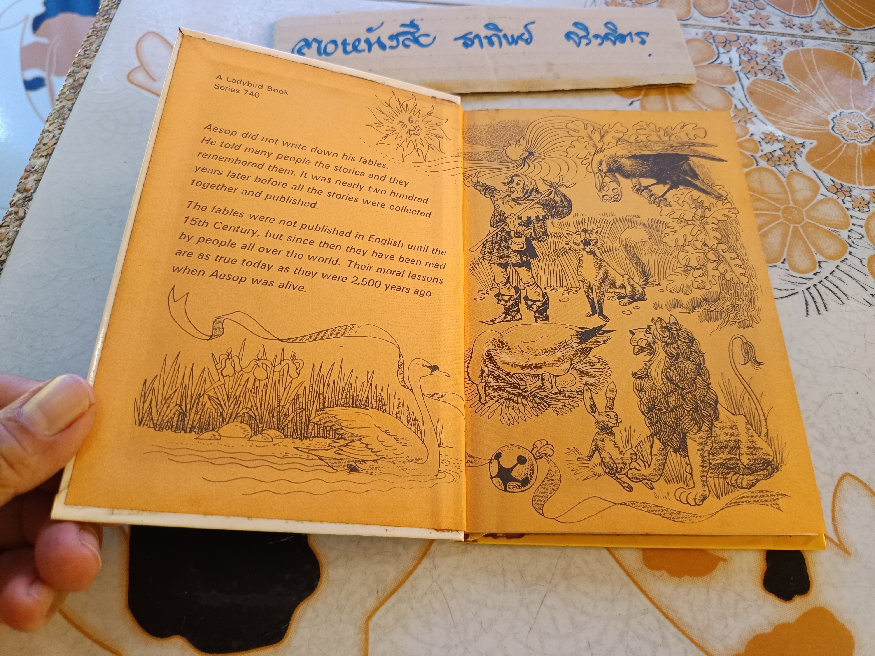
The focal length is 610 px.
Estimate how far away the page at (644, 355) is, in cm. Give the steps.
Opposite edges: (644, 113), (644, 546)
Real size ≈ 16.3 cm
Apparent size = 546 − 113 = 433 px
Depth = focal length × real size ÷ apparent size = 610 × 16.3 ÷ 433 = 23.0 cm
